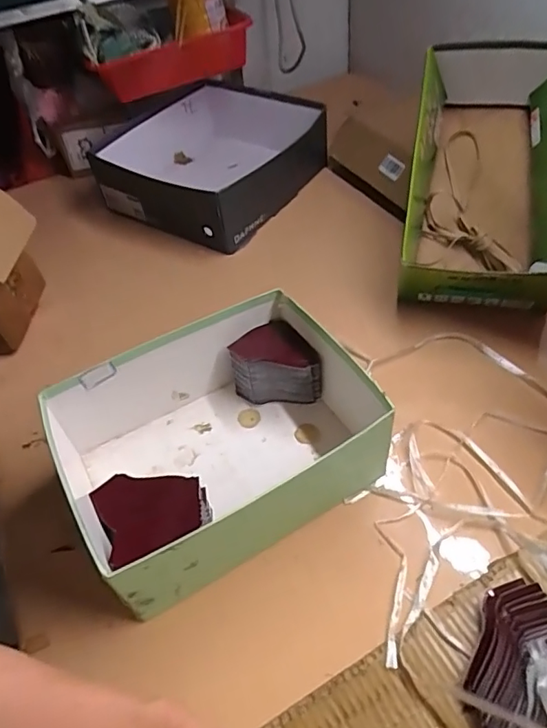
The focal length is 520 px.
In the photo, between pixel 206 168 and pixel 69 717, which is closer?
pixel 69 717

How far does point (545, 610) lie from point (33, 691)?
38.8 cm

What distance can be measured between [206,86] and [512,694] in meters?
1.09

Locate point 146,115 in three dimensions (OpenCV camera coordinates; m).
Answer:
(-0.246, -0.483, 1.011)

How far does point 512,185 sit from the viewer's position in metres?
0.76

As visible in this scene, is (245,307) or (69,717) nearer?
(69,717)

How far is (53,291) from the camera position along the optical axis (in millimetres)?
851

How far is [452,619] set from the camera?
1.548ft

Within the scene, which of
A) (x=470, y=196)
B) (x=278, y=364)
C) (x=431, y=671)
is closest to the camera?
(x=431, y=671)

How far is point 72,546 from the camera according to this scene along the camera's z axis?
0.55 metres

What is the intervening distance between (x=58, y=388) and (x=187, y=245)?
436mm

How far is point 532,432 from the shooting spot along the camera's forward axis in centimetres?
59.5

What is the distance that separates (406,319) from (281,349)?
0.827ft

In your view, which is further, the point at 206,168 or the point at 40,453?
the point at 206,168

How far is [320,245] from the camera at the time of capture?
3.076 ft

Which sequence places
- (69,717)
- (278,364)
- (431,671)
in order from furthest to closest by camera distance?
1. (278,364)
2. (431,671)
3. (69,717)

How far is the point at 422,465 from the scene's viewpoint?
0.58 m

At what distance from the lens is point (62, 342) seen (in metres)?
0.79

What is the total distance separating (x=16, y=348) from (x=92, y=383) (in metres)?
0.24

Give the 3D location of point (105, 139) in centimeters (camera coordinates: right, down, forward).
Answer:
(-33.8, -45.4, 105.5)

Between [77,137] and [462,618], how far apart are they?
3.607 feet

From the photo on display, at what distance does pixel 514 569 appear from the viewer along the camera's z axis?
49.1cm

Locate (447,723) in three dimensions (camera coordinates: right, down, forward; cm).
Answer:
(14.3, 29.5, 42.4)
